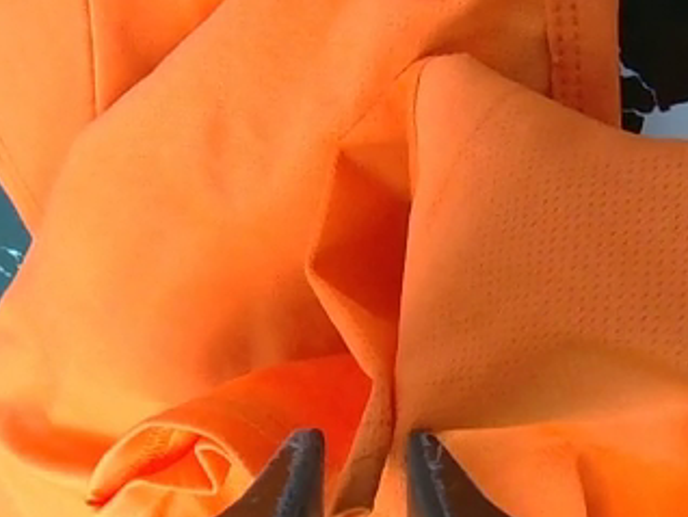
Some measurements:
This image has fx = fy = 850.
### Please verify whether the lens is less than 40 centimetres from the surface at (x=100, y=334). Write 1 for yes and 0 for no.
1

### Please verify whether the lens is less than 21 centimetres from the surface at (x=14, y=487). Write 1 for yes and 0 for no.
0

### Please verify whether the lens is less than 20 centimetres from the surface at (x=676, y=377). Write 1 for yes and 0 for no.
1

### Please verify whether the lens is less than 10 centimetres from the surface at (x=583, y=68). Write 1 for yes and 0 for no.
0

